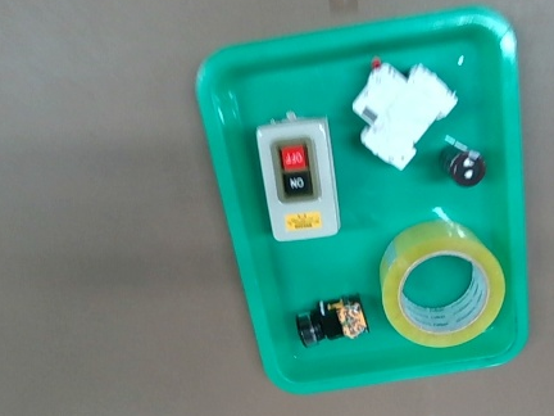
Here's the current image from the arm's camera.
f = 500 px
If the photo were mistakenly rotated 180 degrees and then flipped left-to-right, which side of centre would the tape be on, left or right? right
For the sentence 'the green tray seen at <310, 75> is ___ than the tape', which word would give a wrong statement, smaller or bigger? smaller
To slide the tape toward the centre of the photo, which side of it should I push, left or right? right
